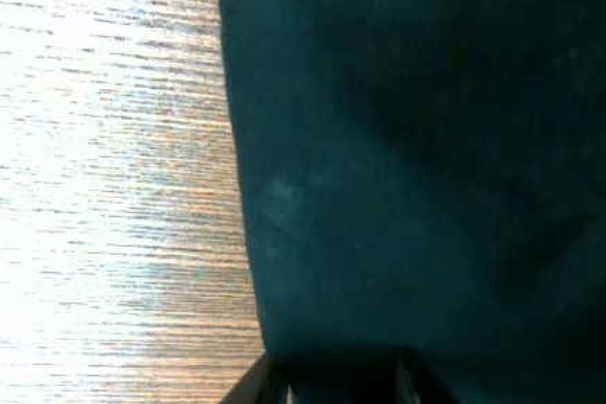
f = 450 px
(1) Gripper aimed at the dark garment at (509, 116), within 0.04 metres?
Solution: no
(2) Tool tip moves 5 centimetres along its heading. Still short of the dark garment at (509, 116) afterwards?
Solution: no
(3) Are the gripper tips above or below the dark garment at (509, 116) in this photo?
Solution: below
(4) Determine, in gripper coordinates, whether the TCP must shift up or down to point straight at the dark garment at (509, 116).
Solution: up
